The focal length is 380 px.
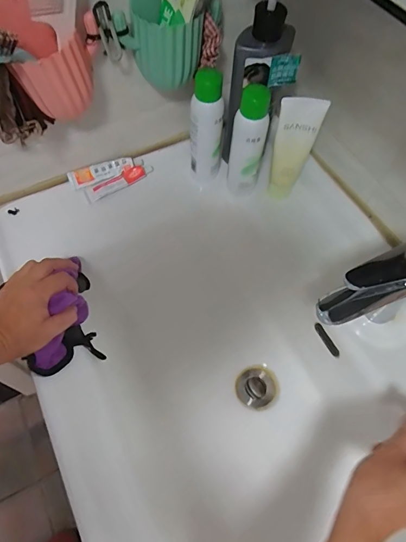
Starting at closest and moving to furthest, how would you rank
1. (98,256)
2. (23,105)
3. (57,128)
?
(23,105) → (57,128) → (98,256)

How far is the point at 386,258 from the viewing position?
14.57 inches

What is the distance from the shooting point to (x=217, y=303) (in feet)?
1.958

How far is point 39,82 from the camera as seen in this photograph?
0.410 m

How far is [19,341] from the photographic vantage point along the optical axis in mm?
429

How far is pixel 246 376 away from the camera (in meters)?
0.588

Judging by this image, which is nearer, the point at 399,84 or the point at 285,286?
the point at 399,84

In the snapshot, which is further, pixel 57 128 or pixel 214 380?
pixel 214 380

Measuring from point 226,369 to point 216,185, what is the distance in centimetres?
29.0

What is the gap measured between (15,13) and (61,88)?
77mm

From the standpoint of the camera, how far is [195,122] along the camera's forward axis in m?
0.499

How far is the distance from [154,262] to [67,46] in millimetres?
300

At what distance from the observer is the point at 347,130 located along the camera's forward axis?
1.661 ft

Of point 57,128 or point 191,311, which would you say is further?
point 191,311

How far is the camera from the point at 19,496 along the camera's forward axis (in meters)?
1.035

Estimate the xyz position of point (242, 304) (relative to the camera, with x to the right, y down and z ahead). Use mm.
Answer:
(63, 53, 595)

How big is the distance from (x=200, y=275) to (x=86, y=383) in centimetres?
23.0

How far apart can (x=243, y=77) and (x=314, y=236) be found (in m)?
0.244

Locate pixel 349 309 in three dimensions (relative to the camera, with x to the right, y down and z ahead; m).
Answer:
(0.151, 0.039, 0.388)

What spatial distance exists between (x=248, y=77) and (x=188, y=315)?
34.4cm

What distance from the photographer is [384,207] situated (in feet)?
1.671

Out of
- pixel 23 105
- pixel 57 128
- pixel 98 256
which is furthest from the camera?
pixel 98 256

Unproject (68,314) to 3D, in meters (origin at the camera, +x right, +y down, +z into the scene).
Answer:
(-0.163, 0.053, 0.455)
